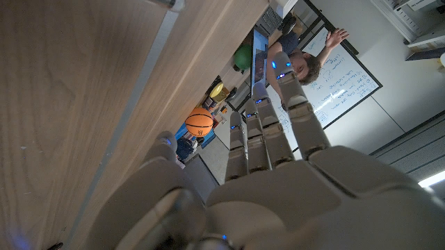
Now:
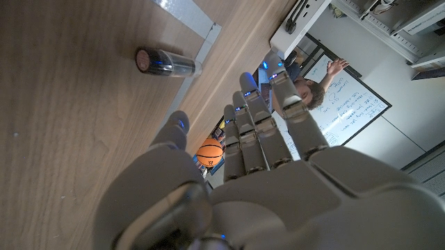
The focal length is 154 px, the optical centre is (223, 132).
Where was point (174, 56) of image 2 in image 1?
out of view
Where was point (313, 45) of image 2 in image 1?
[314, 16]
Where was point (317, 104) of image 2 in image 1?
[312, 79]
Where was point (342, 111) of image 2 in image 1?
[334, 89]
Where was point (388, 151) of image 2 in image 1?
[371, 131]
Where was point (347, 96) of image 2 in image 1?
[341, 74]
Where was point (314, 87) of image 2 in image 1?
[311, 60]
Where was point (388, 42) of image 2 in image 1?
[390, 17]
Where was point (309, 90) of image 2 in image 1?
[306, 64]
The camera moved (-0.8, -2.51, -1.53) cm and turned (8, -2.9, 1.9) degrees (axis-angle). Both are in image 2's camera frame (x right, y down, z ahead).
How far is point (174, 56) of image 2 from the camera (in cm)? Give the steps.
Match in image 1: out of view, so can't triangulate
Estimated depth ≈ 14.3 cm
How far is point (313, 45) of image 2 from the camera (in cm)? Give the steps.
Match in image 1: (314, 16)
Lens distortion: small, but non-square pixels can throw off triangulation
Estimated depth ≈ 170.7 cm
